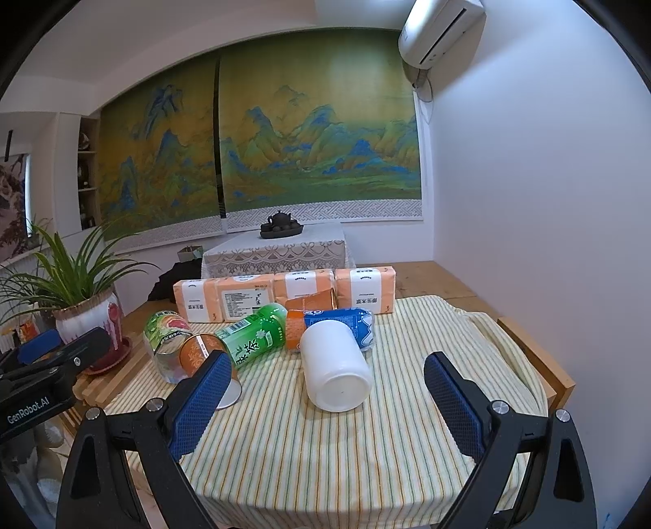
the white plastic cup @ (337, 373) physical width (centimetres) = 6.7
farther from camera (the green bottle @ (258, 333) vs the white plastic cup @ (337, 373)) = green bottle
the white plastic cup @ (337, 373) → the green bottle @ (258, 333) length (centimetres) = 15.9
